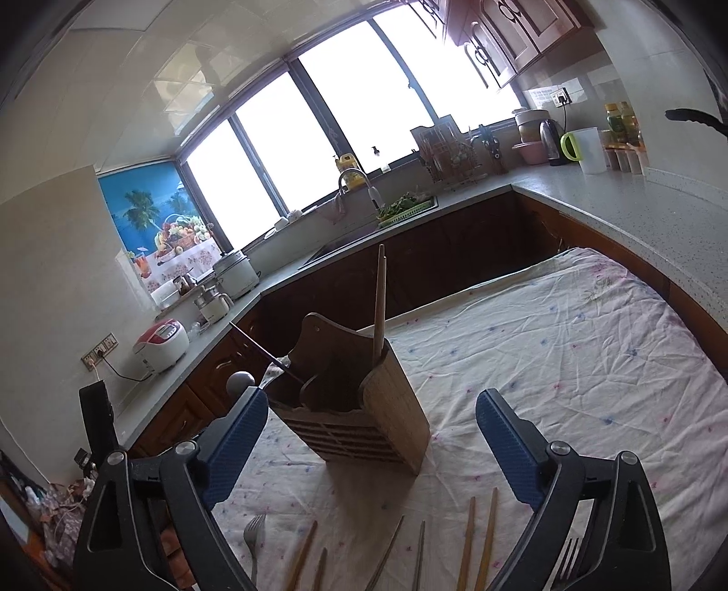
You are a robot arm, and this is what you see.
**Camera distance of the fruit poster near x=155, y=227 in m?**
Approximately 1.58 m.

**whats closer to the camera pixel x=543, y=294 or pixel x=186, y=303**
It's pixel x=543, y=294.

**For this image, determine the depth of pixel x=494, y=218. Use m.**
Pixel x=494, y=218 sits about 1.09 m away.

**please estimate depth for pixel x=321, y=216
Use m.**
Its depth is about 1.80 m.

